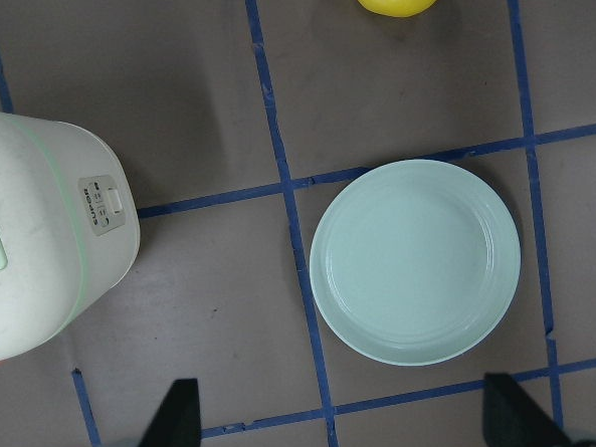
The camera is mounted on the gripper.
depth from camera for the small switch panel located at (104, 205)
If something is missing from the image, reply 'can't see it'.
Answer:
roughly 36.1 centimeters
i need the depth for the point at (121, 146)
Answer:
roughly 45.1 centimeters
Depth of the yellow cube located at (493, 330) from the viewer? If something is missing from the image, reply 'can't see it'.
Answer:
can't see it
